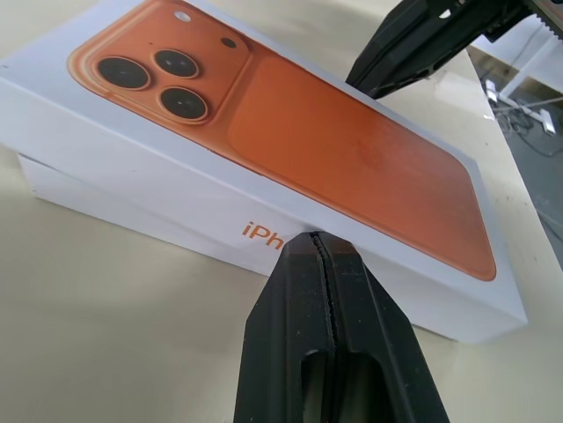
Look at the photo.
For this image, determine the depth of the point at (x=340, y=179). Roughly 11.1 centimeters.
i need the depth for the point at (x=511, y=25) Depth: 14.8 centimeters.
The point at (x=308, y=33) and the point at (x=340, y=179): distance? Just about 20.9 centimeters.
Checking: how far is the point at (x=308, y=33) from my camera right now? It's roughly 27.4 centimeters from the lens.
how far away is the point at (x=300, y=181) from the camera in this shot Roughly 10.4 centimeters.
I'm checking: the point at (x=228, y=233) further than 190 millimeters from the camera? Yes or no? No.
